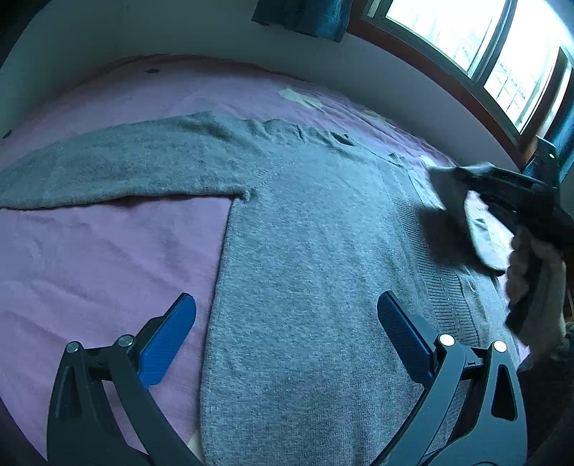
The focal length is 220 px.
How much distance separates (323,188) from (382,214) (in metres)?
0.081

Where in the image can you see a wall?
(179, 32)

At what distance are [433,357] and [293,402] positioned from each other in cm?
8.1

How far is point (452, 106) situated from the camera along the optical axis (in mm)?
538

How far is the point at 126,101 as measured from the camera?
25.7cm

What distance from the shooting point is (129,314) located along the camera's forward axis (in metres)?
0.106

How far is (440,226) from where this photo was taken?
0.933ft

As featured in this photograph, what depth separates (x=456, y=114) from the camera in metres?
0.557

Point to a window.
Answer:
[484, 47]

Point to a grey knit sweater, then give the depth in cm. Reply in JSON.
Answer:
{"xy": [305, 258], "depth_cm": 16.9}

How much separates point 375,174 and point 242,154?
200 millimetres

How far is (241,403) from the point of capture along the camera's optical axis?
8.7cm

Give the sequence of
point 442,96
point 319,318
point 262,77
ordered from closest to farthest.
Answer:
1. point 319,318
2. point 262,77
3. point 442,96

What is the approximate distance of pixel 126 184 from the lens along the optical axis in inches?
5.95

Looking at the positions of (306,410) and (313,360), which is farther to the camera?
(313,360)

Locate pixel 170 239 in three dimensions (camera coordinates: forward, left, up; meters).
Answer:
(0.149, 0.087, -0.006)

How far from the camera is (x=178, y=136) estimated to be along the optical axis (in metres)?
0.216

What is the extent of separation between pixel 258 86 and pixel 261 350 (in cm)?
48.0

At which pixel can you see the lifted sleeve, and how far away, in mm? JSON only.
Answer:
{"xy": [456, 212], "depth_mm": 250}

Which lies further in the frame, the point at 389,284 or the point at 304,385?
the point at 389,284

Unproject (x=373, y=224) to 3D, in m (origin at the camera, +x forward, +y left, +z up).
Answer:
(0.226, -0.095, 0.006)

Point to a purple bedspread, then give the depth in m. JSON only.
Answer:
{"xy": [107, 258], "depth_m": 0.121}
